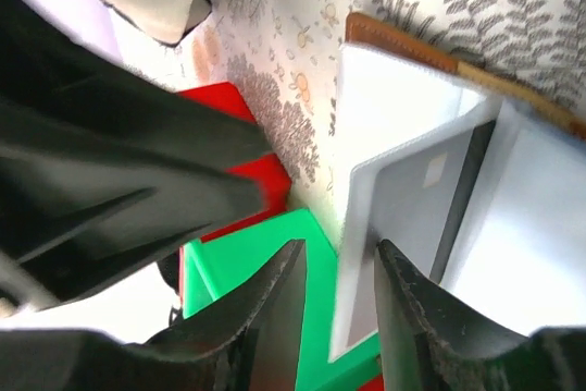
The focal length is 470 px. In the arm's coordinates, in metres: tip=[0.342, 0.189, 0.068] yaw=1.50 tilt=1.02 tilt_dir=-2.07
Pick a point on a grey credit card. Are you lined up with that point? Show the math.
Grey credit card: at (413, 197)
Where the gripper would land if it went straight down: (355, 241)
Gap right in the picture ≈ 0.005 m
Gap up in the picture ≈ 0.012 m
Picture right, in the arm's axes = (cos(yaw), sin(yaw)) = (cos(1.50), sin(1.50)) = (0.071, 0.997)
Picture up, in the arm's axes = (-sin(yaw), cos(yaw)) = (-0.997, 0.071)
Move = gap right × picture right + gap up × picture up = 0.005 × (0.071, 0.997) + 0.012 × (-0.997, 0.071) = (-0.012, 0.006) m
Goal = tip + move = (0.342, 0.189) + (-0.012, 0.006) = (0.330, 0.195) m
Length of the move = √((-0.012)² + 0.006²) = 0.013 m
Lined up (within 0.02 m)? 0.013 < 0.02, so yes
